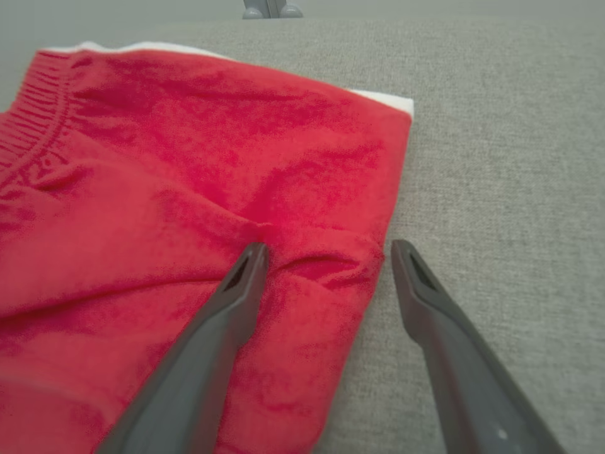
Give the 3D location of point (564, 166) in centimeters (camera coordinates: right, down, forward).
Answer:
(11.2, -2.6, 12.5)

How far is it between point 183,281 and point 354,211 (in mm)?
67

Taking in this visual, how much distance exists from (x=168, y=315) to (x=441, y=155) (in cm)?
12.7

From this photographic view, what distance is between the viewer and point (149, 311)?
0.11 metres

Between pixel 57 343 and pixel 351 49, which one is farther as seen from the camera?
pixel 351 49

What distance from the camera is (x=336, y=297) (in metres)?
0.10

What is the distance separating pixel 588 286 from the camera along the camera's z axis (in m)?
0.10

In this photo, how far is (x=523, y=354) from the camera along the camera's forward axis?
9.2cm

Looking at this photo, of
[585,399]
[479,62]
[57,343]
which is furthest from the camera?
[479,62]

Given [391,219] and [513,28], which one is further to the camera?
[513,28]

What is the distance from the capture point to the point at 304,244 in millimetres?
109

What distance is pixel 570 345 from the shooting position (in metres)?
0.09

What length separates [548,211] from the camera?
0.377ft

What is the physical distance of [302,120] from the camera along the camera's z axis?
5.10 inches

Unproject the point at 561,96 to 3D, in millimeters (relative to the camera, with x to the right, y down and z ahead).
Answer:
(132, -67, 149)

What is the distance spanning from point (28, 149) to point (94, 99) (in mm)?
34

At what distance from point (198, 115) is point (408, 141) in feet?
0.31

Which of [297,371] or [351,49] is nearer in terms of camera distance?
[297,371]

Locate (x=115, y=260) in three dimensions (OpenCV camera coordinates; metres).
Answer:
(-0.067, 0.012, 0.113)

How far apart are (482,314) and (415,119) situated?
9.6 cm

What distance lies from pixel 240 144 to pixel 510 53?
0.563 ft

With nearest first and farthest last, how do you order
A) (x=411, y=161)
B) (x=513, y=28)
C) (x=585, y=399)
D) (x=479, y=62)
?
(x=585, y=399)
(x=411, y=161)
(x=479, y=62)
(x=513, y=28)

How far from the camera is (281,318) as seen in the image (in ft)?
0.33
